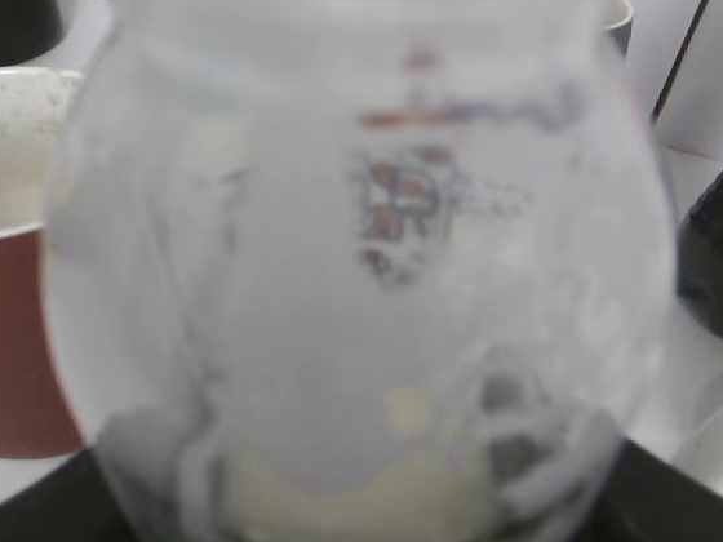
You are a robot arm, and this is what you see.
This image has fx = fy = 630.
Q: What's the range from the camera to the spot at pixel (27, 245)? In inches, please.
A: Looking through the camera, the spot at pixel (27, 245) is about 5.4 in away.
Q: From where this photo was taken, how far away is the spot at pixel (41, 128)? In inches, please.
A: The distance from the camera to the spot at pixel (41, 128) is 7.6 in.
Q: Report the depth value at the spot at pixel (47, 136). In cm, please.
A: The spot at pixel (47, 136) sits 19.3 cm from the camera.
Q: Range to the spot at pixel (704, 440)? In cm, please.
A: The spot at pixel (704, 440) has a depth from the camera of 14.2 cm.
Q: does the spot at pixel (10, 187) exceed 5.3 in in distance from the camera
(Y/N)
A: Y
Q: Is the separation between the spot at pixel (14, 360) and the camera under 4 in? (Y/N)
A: N
